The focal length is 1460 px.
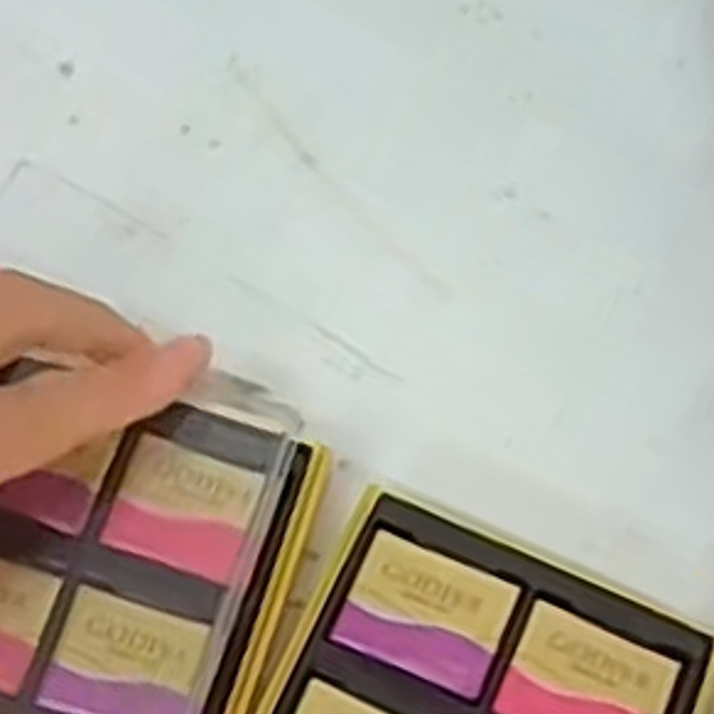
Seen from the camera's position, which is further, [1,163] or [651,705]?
[1,163]

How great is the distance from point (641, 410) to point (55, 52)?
0.677ft

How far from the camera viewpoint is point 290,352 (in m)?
0.415

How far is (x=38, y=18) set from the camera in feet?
1.495

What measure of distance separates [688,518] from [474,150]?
0.128 meters

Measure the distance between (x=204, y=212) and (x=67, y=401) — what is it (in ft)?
0.373

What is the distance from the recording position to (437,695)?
1.139ft

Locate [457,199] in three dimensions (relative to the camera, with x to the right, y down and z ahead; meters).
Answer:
(0.030, -0.046, 0.437)

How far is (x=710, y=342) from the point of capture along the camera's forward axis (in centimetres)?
42.0

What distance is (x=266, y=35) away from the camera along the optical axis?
462mm

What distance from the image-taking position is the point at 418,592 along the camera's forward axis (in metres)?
0.358

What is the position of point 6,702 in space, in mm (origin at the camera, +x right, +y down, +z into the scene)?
(-83, 82, 340)

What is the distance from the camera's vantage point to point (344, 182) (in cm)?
43.9

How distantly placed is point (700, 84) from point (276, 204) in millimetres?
136

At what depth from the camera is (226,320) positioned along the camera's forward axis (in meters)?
0.419

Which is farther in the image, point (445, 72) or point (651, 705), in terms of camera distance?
point (445, 72)

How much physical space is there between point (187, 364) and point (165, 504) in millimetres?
37

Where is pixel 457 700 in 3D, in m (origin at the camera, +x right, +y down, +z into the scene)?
(0.024, 0.083, 0.347)

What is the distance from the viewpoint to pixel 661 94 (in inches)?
17.88
